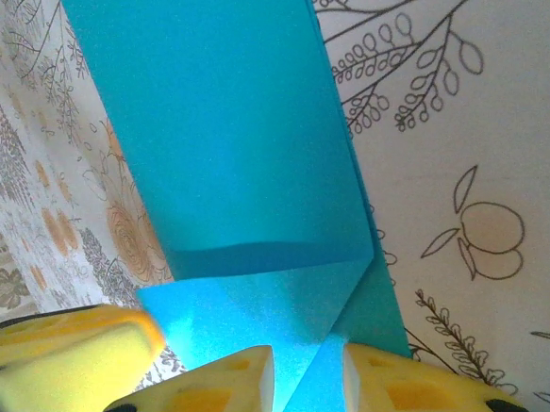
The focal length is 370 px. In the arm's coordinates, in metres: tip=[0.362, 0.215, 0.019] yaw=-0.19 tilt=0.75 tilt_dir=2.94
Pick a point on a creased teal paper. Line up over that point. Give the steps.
Creased teal paper: pixel (217, 88)
Spot straight below the gripper: (323, 350)
Offset right in the image ≈ -0.032 m
Offset up in the image ≈ 0.063 m
Image right, in the arm's axes = (cos(yaw), sin(yaw)) = (cos(-0.19), sin(-0.19)) = (0.982, -0.189)
Image up, in the arm's axes = (-sin(yaw), cos(yaw)) = (0.189, 0.982)
Move = offset right * image right + offset up * image up = -0.032 * (0.982, -0.189) + 0.063 * (0.189, 0.982) = (-0.020, 0.068) m
New position = tip + move = (0.362, 0.215) + (-0.020, 0.068) = (0.342, 0.283) m
Distance to move = sqrt((-0.020)^2 + 0.068^2) = 0.071 m
Lined up already (within 0.02 m)? 0.071 >= 0.02, so no
